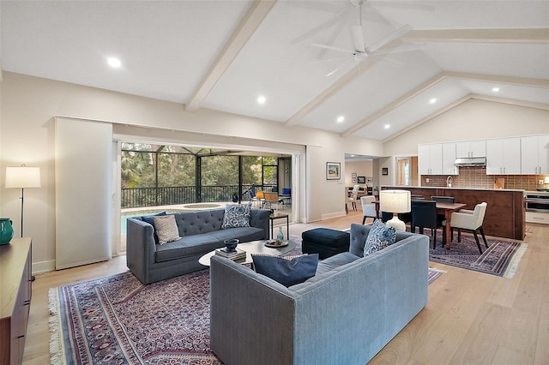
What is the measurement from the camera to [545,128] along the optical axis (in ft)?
22.9

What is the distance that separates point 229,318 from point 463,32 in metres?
4.82

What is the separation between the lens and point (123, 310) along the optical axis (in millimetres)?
2678

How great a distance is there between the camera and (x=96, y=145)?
418cm

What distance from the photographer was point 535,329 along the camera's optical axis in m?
2.36

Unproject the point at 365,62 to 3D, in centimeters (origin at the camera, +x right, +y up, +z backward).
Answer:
(182, 240, -525)

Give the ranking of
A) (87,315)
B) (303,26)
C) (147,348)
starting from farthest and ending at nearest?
(303,26) → (87,315) → (147,348)

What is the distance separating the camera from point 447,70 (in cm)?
628

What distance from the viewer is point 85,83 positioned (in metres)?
4.09

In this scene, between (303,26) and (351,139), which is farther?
(351,139)

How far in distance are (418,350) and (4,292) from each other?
2839 millimetres

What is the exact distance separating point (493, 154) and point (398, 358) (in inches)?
321

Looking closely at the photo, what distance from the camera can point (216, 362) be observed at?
6.35 ft

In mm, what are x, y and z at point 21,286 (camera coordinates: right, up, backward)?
(-1732, -715, -1812)

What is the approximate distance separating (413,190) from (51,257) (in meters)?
7.71

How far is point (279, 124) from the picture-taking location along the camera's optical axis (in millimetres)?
6934

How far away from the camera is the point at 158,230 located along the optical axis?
3705 millimetres

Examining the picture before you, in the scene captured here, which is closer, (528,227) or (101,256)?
(101,256)

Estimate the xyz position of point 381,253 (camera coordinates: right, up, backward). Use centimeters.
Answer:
(83, -55, -205)

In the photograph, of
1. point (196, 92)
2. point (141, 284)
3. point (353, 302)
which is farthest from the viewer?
point (196, 92)

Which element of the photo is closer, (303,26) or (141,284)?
(141,284)

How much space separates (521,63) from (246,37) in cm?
483

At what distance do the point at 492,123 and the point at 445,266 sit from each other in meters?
6.17
